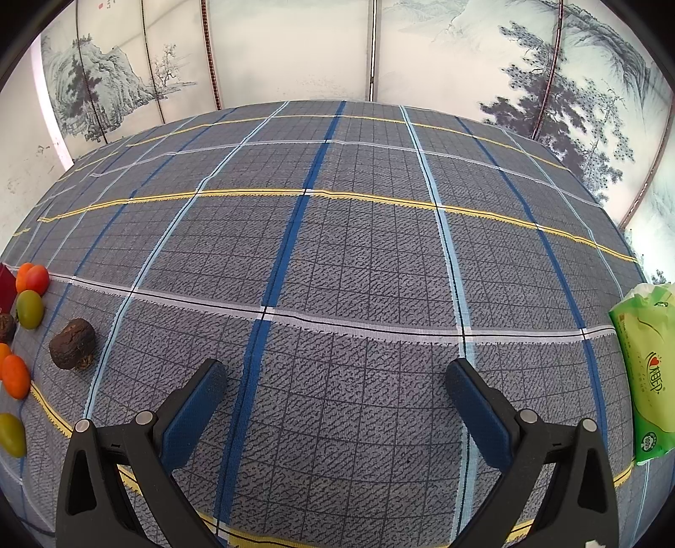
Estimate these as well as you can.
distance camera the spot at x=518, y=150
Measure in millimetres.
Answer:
Around 307 millimetres.
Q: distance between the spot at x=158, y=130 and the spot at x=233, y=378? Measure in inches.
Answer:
My estimate is 22.2 inches.
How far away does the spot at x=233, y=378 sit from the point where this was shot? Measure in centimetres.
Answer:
Roughly 11.2 centimetres from the viewpoint.
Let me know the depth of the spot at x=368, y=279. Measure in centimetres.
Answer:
14.7 centimetres or so.
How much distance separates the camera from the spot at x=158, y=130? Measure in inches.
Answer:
It's 15.0 inches away.
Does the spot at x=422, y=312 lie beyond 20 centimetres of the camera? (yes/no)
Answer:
no
